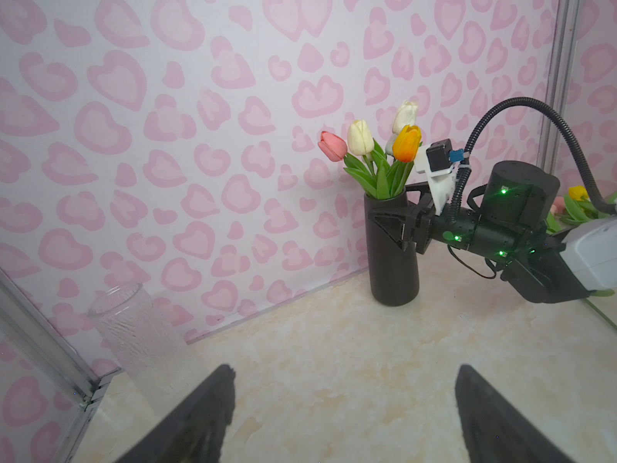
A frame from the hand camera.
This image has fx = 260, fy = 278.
With a depth crop keeping only points farther than some threshold, which of the black vase at pixel <394, 266> or the orange tulip at pixel <409, 137> could be kept while the other is removed?
Options: the orange tulip | the black vase
=> the black vase
If I rotate the picture 90 degrees clockwise, is the gripper above or below the orange tulip at pixel <409, 137>?
Options: above | below
=> above
If pixel rows were numbered from the bottom of the photo upward, which of the orange tulip at pixel <409, 137> or the black vase at pixel <394, 266> would sit on a higher-numbered row?
Options: the orange tulip | the black vase
=> the orange tulip
If someone viewed this photo upside down, would the orange tulip at pixel <409, 137> look higher than the black vase at pixel <394, 266> to them?
Options: no | yes
=> no
Taking leftward in the camera view as positive, is the sideways position of the black vase at pixel <394, 266> minus that of the gripper positive or negative?
Options: positive | negative
=> negative
